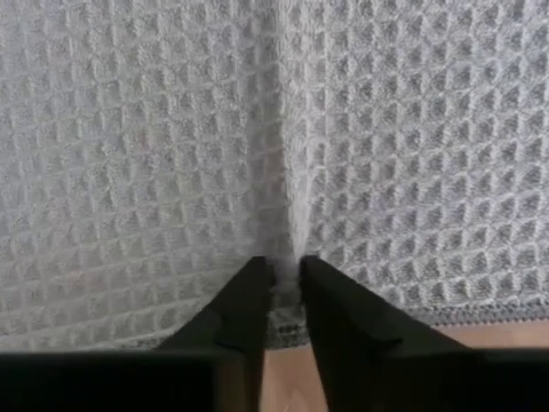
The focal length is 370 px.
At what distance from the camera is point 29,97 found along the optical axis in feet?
0.350

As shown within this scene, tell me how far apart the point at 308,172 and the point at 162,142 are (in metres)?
0.044

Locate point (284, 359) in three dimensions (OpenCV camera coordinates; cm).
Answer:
(0.3, 4.8, 11.6)

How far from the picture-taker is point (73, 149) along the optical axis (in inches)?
4.29

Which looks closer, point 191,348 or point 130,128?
point 191,348

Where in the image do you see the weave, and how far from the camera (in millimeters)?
[87, 149], 109 millimeters

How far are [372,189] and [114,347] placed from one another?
9.4 centimetres

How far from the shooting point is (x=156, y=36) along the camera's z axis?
0.103 m

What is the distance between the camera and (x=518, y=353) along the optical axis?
37mm

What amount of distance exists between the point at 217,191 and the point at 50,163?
0.052 metres

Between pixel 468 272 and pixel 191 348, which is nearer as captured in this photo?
pixel 191 348

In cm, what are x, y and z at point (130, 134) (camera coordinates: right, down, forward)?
(-4.3, -2.1, 10.8)

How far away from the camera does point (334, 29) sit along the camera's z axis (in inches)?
4.04

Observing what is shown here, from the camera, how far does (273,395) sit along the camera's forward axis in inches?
4.64

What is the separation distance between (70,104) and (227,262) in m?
0.067

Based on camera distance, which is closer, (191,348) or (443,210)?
(191,348)

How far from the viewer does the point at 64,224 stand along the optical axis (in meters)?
0.112

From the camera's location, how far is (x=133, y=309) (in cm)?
11.6
